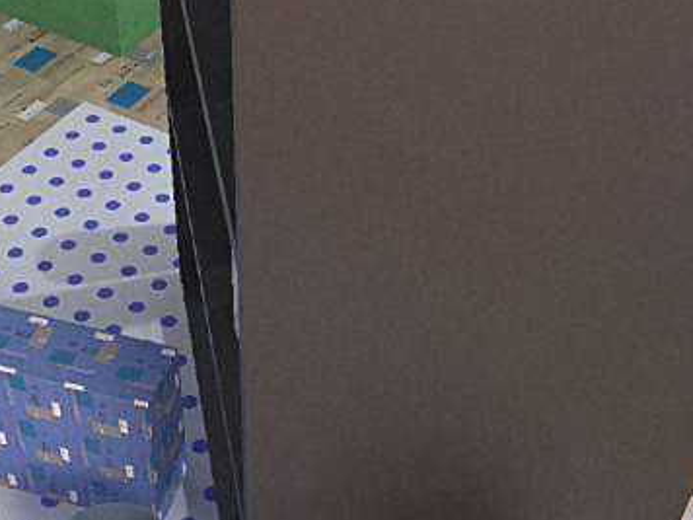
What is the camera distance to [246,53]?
1.577 feet

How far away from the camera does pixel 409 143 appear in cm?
52.8

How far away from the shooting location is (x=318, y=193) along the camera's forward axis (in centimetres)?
53.6

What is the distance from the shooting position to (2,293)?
1212 mm
